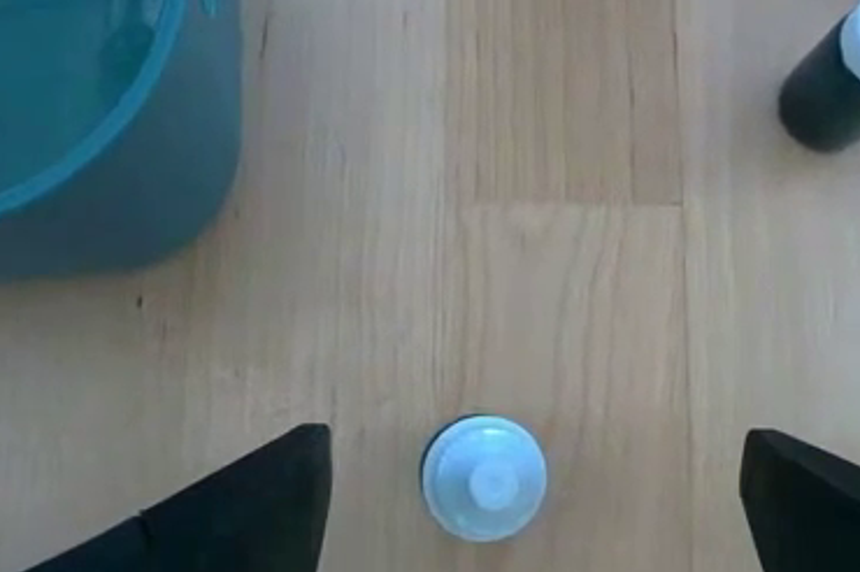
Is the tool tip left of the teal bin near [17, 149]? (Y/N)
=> N
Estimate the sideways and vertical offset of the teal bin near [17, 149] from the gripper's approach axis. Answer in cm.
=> left 9.6 centimetres, then up 3.9 centimetres
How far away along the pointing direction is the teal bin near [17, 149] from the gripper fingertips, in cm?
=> 4.9 centimetres
